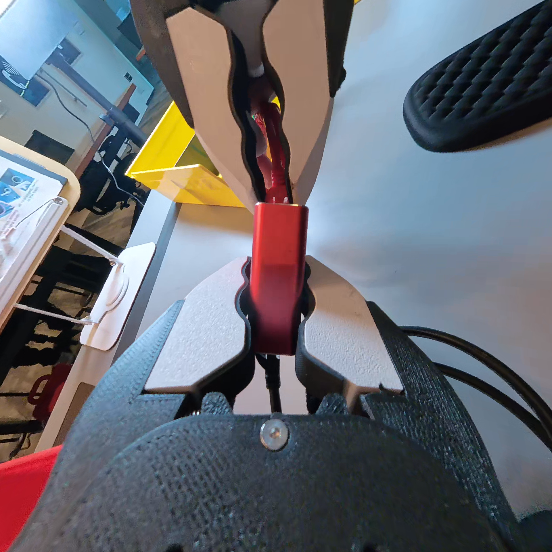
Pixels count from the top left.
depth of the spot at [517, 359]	14.7 cm
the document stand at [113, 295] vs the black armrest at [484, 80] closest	The black armrest
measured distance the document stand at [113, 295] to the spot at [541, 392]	59.4 cm
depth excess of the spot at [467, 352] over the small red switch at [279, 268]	6.1 cm
